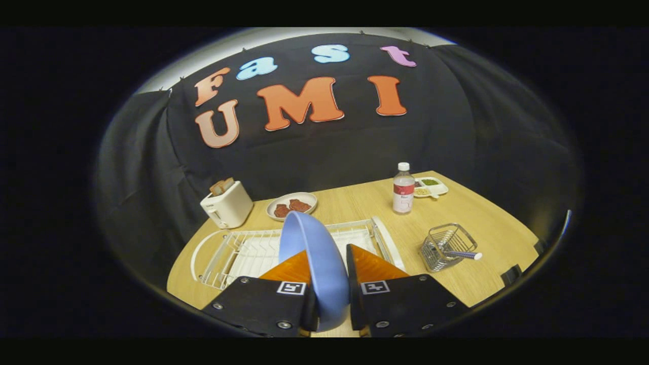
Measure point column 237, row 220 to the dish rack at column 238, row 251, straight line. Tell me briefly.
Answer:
About 14.7 centimeters, straight-line.
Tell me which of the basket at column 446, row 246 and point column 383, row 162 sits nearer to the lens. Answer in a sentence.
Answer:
The basket at column 446, row 246 is the nearer one.
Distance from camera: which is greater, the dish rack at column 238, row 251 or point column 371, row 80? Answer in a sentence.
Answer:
It's point column 371, row 80.
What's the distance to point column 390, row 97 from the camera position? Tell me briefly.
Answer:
Estimated at 58.3 centimeters.
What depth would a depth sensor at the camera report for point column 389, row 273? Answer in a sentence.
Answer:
I'd estimate 8.8 centimeters.
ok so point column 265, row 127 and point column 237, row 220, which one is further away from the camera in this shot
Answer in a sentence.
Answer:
It would be point column 265, row 127.
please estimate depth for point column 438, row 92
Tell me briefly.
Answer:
Maybe 55.3 centimeters.
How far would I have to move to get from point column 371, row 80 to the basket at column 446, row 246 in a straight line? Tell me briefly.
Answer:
72.4 centimeters
